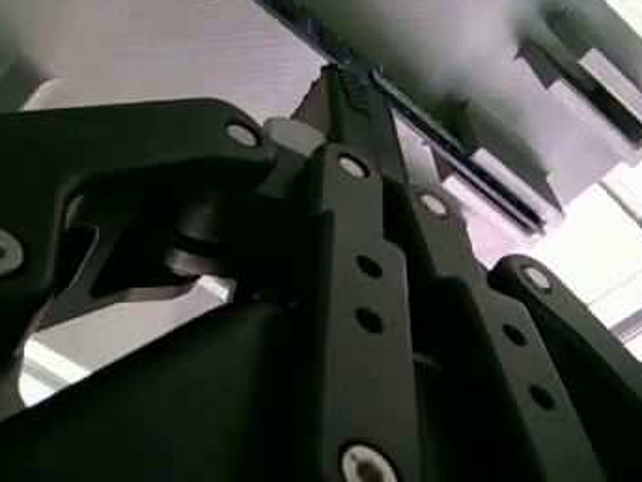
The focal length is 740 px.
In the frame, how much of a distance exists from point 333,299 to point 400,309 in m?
0.01

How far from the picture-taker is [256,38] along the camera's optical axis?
0.643 ft

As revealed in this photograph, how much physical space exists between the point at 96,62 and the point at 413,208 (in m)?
0.12

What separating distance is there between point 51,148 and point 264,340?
3.6cm

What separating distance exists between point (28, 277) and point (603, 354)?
0.273ft

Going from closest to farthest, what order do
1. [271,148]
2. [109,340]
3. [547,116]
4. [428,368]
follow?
[428,368] < [271,148] < [547,116] < [109,340]

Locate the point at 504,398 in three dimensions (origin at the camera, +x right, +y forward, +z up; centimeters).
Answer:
(2.1, 8.8, -1.8)

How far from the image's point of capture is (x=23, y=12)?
19.1 centimetres

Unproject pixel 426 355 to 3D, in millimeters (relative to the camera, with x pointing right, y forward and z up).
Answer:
(14, 105, -16)

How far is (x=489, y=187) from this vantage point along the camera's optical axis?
0.19m

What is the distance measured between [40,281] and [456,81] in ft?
0.50

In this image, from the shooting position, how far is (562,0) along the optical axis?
191 millimetres

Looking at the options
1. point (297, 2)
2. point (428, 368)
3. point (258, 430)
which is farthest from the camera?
point (297, 2)

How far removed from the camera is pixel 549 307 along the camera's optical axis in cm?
12.0

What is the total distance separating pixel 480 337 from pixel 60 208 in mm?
55

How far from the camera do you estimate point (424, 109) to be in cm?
21.0

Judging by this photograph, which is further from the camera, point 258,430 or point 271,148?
point 271,148

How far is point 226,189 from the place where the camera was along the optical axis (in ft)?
0.37

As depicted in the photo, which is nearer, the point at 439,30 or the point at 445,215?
the point at 445,215

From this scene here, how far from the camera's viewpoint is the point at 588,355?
4.52 inches

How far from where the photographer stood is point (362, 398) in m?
0.08

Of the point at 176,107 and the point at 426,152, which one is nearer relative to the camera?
the point at 176,107

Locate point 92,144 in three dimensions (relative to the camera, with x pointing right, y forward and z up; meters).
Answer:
(-0.030, 0.096, 0.013)
